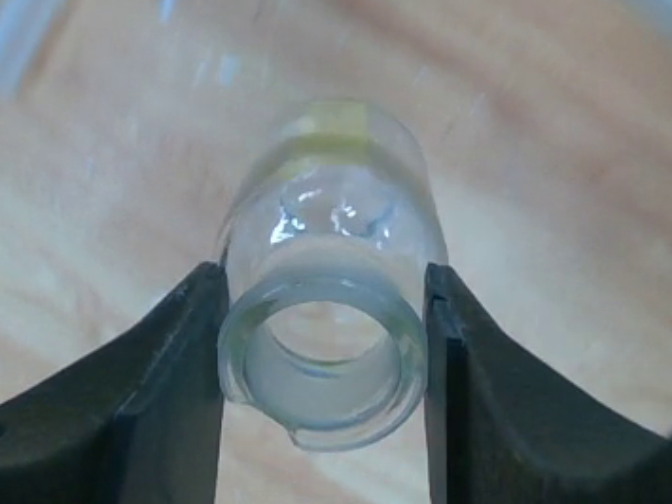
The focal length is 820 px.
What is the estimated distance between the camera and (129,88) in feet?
1.225

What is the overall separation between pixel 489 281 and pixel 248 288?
263 millimetres

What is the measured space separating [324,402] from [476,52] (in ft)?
0.868

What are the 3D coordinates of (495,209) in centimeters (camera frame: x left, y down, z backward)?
(-7.4, -2.0, -37.5)

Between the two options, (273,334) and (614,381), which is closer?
(273,334)

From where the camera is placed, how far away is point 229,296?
13.5cm

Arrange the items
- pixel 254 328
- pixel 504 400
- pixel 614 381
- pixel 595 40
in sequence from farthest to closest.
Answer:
pixel 614 381
pixel 595 40
pixel 254 328
pixel 504 400

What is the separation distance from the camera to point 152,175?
1.245 feet

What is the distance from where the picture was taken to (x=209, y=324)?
120 millimetres

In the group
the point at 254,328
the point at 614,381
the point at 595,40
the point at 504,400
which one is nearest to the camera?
the point at 504,400

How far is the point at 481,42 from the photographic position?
36.3 cm

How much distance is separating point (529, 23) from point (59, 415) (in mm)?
325

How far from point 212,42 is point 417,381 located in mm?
269

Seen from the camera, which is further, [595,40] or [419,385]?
[595,40]

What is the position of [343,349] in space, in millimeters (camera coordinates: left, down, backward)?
(-1, 16, -135)

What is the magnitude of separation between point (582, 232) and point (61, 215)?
243 millimetres

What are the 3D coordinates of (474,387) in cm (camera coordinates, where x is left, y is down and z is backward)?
(-1.5, 1.5, -9.0)

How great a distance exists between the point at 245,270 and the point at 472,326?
45 mm

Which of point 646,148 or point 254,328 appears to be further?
point 646,148

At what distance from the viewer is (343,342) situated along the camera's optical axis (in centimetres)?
13.4

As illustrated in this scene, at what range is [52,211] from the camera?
38.4cm

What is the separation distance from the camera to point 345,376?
136 mm

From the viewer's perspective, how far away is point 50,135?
0.378 meters
